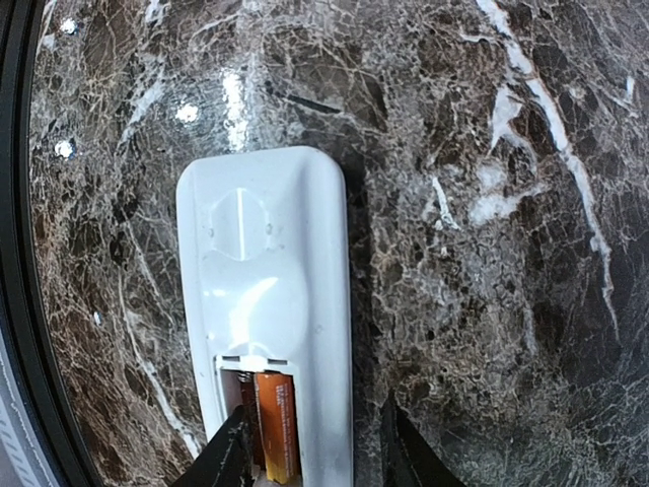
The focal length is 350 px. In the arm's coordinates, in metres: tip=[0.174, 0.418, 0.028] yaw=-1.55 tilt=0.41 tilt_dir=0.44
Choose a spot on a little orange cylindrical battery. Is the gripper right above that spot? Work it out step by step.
Little orange cylindrical battery: pixel (276, 396)
Where the gripper would land: (316, 420)
Error right in the image ≈ -0.010 m
Error up in the image ≈ 0.011 m
Image right, in the arm's axes = (cos(yaw), sin(yaw)) = (cos(-1.55), sin(-1.55)) = (0.021, -1.000)
Image up, in the arm's axes = (-sin(yaw), cos(yaw)) = (1.000, 0.021)
Move = error right × image right + error up × image up = -0.010 × (0.021, -1.000) + 0.011 × (1.000, 0.021) = (0.011, 0.010) m
Goal = tip + move = (0.174, 0.418) + (0.011, 0.010) = (0.185, 0.428) m
Length of the move = √(0.011² + 0.010²) = 0.015 m
Lined up (within 0.02 m)? 0.015 < 0.02, so yes
